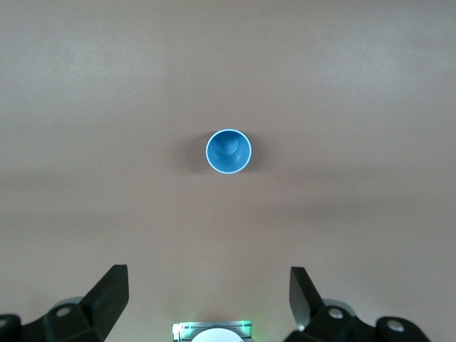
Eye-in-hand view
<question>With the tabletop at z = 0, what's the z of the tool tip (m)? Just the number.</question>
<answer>0.431</answer>
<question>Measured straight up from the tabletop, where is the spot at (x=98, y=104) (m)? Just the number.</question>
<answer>0.000</answer>
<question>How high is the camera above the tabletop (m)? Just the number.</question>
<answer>0.576</answer>
